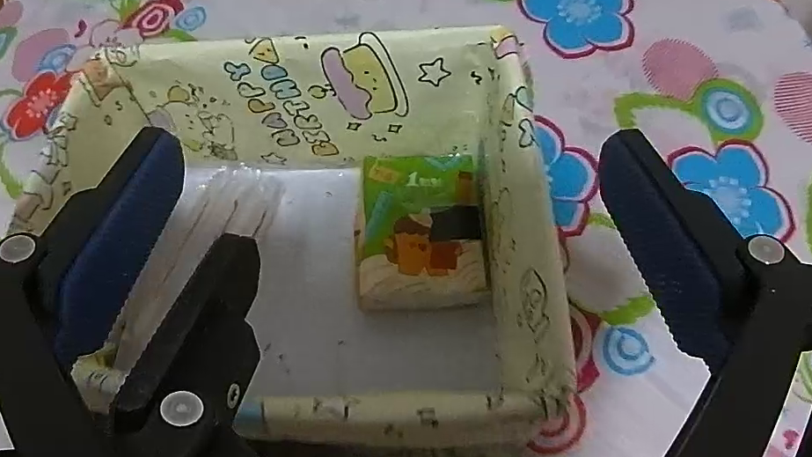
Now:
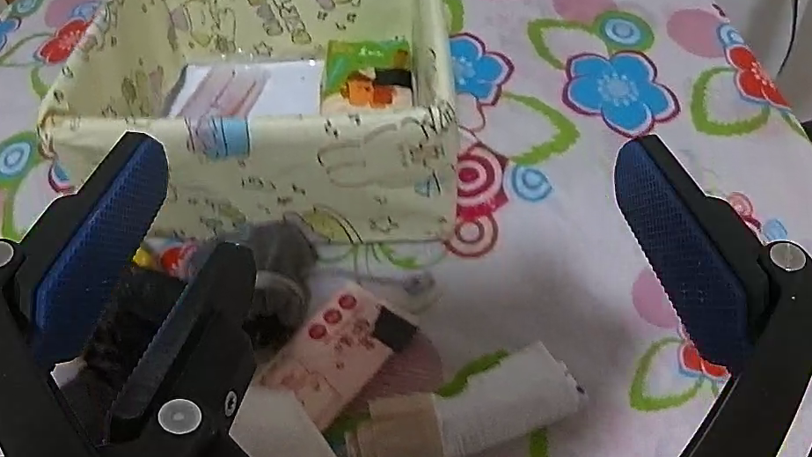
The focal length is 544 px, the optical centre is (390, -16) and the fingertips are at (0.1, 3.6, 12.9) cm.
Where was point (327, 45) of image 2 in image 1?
[362, 162]
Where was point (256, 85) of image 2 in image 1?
[269, 209]
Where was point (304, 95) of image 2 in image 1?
[333, 220]
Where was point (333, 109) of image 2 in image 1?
[375, 281]
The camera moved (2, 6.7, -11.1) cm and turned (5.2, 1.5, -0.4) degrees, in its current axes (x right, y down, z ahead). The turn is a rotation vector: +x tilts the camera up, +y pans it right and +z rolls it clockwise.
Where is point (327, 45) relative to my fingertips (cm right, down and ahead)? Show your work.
Match in image 1: (362, 162)
Lens distortion: small
With the camera's turn undone = (362, 162) rotated by (-5.2, -1.5, 0.4) degrees = (345, 219)
Parallax in y = 219 - 45 = 174 px
Pixels from centre = 219 - (-16) = 235 px
Depth = (focal length × move down - pixels from centre × move ahead) / parallax = (544 × 6.7 - 235 × (-11.1)) / 174 = (3644.8 - (-2608.5)) / 174 = 6253.3 / 174 = 35.9 cm
Right of the camera = (x - centre x) × depth / focal length = (327 - 390) × 35.9 / 544 = -4.2 cm
Down from the camera = (y - centre y) × depth / focal length = (45 - (-16)) × 35.9 / 544 = 4.0 cm
Offset = (right, down, depth) - fingertips = (-4.2, 4.0, 35.9) - (0.1, 3.6, 12.9) = (-4.3, 0.4, 23.0) cm
Between the fingers? no
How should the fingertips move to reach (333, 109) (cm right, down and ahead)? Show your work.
Match in image 1: (375, 281)
Lens distortion: too large to triangulate
Depth ≈ 29.4 cm
Right of the camera = (x - centre x) × depth / focal length = (333 - 390) × 29.4 / 544 = -3.1 cm
Down from the camera = (y - centre y) × depth / focal length = (109 - (-16)) × 29.4 / 544 = 6.8 cm
Offset = (right, down, depth) - fingertips = (-3.1, 6.8, 29.4) - (0.1, 3.6, 12.9) = (-3.2, 3.2, 16.5) cm
Between the fingers? no
